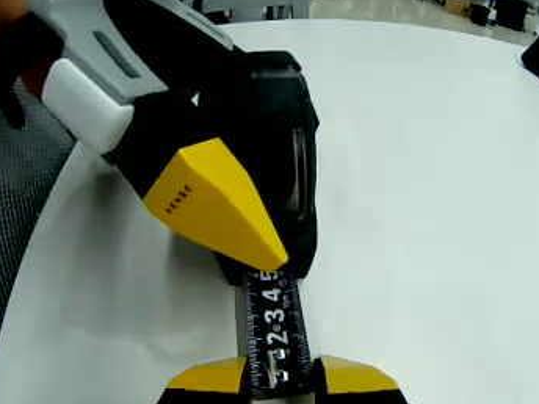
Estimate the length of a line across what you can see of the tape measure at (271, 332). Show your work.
Physical size ≈ 2.2 cm
Edge pixels: (246, 336), (304, 329)
Apparent size = √((304 - 246)² + (336 - 329)²) = 58 px
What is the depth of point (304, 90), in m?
0.120
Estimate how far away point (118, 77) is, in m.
0.093
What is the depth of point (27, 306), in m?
0.137
